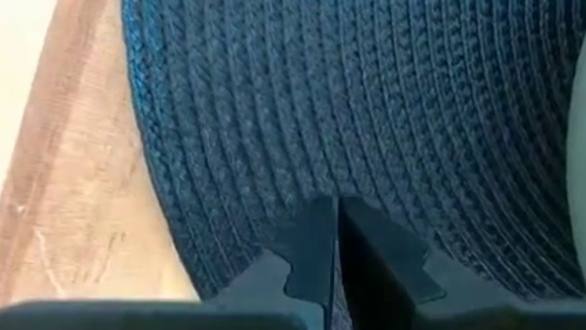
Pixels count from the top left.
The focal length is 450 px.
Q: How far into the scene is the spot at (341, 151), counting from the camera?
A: 12.3 centimetres
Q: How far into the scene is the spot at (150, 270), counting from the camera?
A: 12.1 centimetres
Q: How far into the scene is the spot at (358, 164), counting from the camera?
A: 12.4 centimetres
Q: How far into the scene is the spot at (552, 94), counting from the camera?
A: 12.9 centimetres
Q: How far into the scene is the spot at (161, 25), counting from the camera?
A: 11.4 centimetres
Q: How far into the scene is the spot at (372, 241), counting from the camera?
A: 7.8 centimetres
